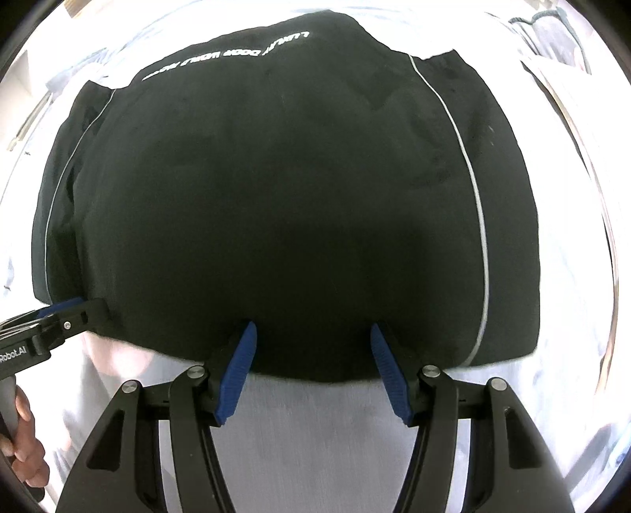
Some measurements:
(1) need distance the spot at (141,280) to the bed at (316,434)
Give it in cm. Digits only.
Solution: 16.3
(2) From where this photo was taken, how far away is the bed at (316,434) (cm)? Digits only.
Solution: 12.4
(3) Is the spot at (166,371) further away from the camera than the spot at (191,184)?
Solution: nope
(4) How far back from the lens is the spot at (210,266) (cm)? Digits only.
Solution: 14.5
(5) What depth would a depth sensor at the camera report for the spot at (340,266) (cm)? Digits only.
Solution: 14.1
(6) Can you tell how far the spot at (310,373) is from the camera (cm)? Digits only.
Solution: 13.2
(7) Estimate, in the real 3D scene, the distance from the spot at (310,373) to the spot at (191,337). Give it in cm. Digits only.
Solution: 8.0
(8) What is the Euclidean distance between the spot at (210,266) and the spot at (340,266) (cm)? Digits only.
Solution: 8.2
